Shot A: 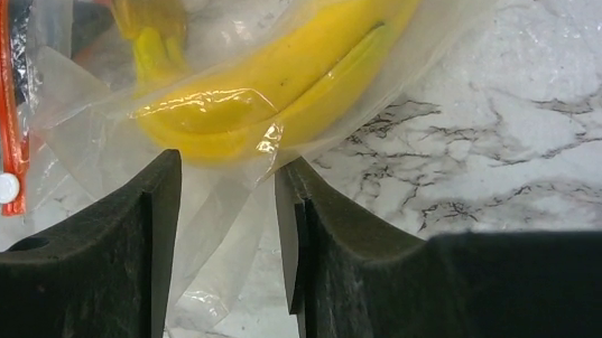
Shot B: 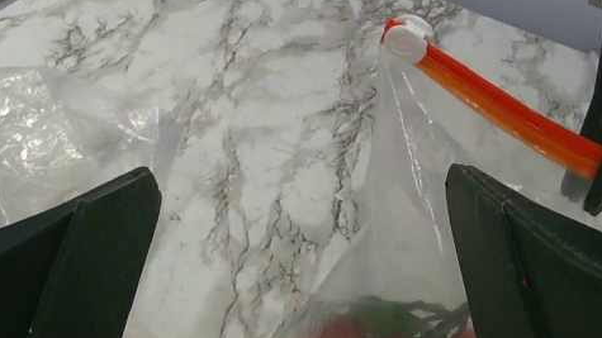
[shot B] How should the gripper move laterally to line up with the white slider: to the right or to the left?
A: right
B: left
A
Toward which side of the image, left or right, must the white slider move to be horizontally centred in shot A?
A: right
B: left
A
